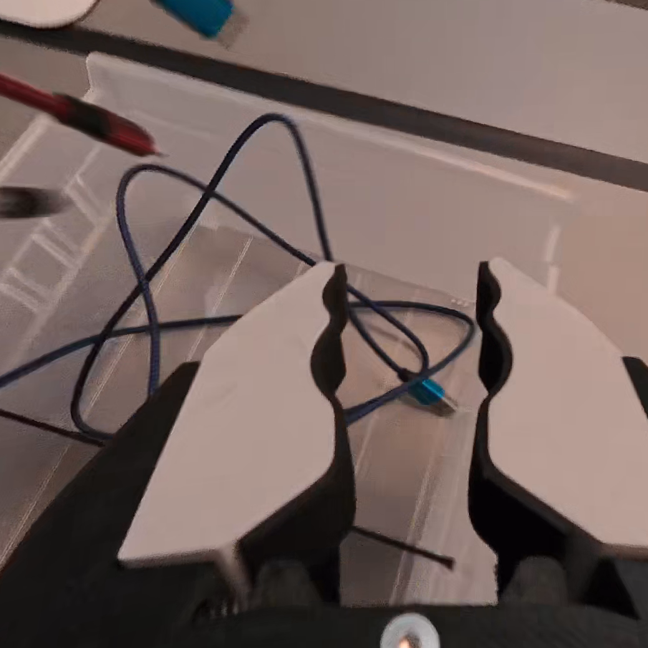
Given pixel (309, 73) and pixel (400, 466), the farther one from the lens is pixel (309, 73).
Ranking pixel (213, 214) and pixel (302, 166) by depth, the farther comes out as pixel (213, 214).
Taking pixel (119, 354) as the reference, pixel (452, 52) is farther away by 2.3 inches.
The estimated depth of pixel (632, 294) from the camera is 10.7 inches.
